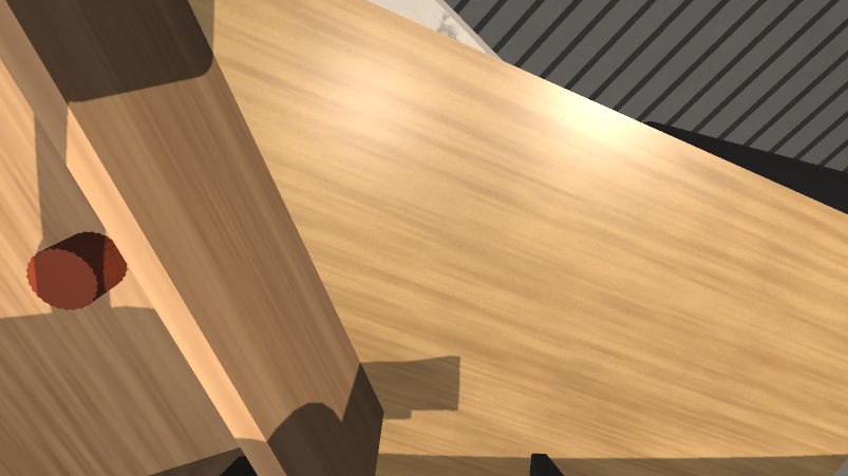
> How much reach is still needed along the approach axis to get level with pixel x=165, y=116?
around 1.1 centimetres
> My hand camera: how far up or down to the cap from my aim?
4.8 centimetres up
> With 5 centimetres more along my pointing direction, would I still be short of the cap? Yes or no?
no
